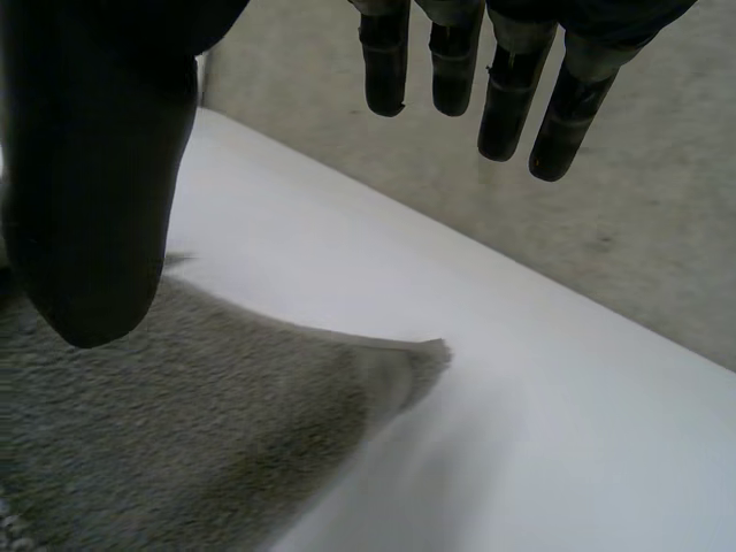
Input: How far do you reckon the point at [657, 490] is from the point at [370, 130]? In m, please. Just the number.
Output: 0.590
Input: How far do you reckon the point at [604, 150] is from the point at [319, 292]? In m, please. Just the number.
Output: 0.399
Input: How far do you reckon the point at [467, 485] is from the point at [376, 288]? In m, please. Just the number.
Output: 0.222
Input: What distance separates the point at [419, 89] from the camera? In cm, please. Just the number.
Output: 66.4
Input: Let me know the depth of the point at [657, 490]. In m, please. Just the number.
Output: 0.310
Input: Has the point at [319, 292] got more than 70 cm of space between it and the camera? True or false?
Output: false
